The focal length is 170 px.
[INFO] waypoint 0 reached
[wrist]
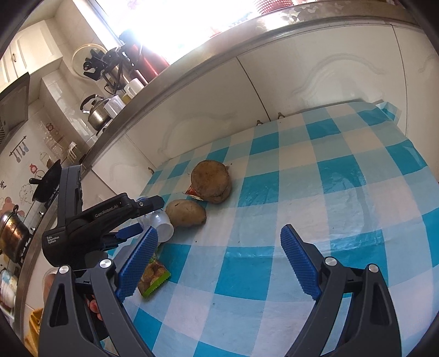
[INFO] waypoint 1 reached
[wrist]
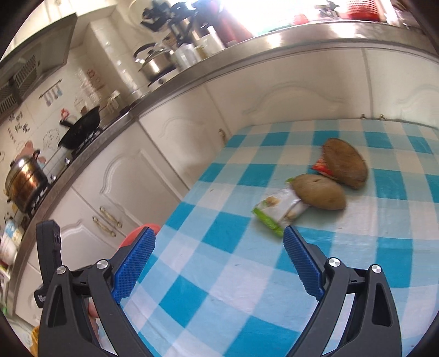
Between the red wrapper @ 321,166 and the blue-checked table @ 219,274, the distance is 199 millimetres.
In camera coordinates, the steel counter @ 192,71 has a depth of 364 millimetres.
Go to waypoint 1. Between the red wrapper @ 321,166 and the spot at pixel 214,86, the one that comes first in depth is the red wrapper @ 321,166.
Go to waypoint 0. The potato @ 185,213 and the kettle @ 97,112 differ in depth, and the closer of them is the potato.
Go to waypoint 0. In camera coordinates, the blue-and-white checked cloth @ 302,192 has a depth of 183 millimetres.
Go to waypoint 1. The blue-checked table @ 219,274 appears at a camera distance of 180 millimetres.
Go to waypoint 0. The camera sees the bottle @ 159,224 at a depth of 196 millimetres.
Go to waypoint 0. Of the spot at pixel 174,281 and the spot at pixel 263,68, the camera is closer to the spot at pixel 174,281.
